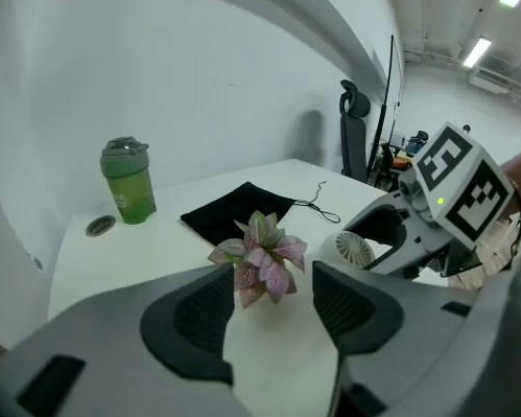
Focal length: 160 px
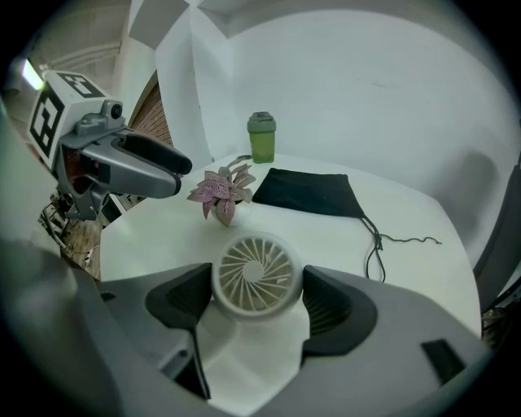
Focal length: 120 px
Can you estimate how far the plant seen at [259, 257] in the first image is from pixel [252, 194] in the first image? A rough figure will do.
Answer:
10 inches.
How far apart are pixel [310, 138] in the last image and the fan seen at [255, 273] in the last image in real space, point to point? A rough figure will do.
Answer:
20 inches.
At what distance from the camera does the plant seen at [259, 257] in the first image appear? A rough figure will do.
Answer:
5 inches.
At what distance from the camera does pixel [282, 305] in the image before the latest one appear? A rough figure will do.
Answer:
7 inches.
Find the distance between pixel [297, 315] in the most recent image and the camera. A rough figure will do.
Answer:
4 inches.
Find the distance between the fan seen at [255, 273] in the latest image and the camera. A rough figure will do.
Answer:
3 inches.
